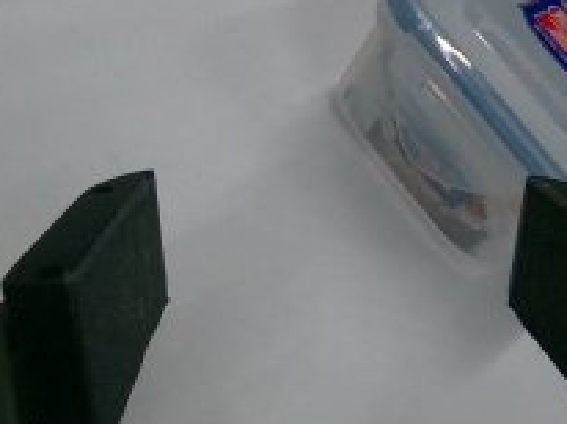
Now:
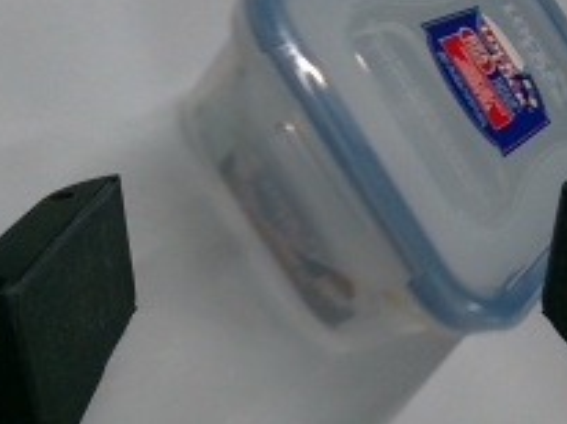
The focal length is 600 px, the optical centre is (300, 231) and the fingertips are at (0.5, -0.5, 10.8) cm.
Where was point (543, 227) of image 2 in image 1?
out of view
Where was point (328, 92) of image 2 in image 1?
[459, 54]
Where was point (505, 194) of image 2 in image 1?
out of view
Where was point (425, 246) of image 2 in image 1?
[546, 160]
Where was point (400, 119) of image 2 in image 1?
[515, 71]
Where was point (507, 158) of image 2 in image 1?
out of view
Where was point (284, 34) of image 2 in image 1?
[421, 16]
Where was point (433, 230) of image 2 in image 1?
[550, 147]
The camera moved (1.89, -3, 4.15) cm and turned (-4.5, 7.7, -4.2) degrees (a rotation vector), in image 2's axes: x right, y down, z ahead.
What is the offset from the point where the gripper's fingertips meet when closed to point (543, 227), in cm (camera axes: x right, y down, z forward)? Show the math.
In image 1: out of view, so can't triangulate
Depth by eye ≈ 14.2 cm
Right of the camera = (x - centre x) · depth / focal length = (543 - 300) · 14.2 / 600 = 5.8 cm
Down from the camera = (y - centre y) · depth / focal length = (227 - 231) · 14.2 / 600 = -0.1 cm
Offset = (right, down, depth) - fingertips = (5.8, -0.1, 14.2) - (0.5, -0.5, 10.8) = (5.3, 0.4, 3.4) cm
Between the fingers? no
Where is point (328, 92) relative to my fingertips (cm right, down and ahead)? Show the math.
In image 1: (459, 54)
Lens distortion: small
Corrected for the turn = (459, 54) rotated by (4.5, -7.7, 4.2) degrees = (392, 16)
Shift in y = 16 - 92 = -76 px
Pixels from centre = 16 - 231 = -215 px
Depth = (focal length · move down - pixels from centre · move ahead) / shift = (600 · (-3) - (-215) · 4.15) / (-76) = (-1800 - (-892.25)) / (-76) = -907.75 / (-76) = 11.9 cm
Right of the camera = (x - centre x) · depth / focal length = (328 - 300) · 11.9 / 600 = 0.6 cm
Down from the camera = (y - centre y) · depth / focal length = (92 - 231) · 11.9 / 600 = -2.8 cm
Offset = (right, down, depth) - fingertips = (0.6, -2.8, 11.9) - (0.5, -0.5, 10.8) = (0.1, -2.3, 1.1) cm
Between the fingers? no
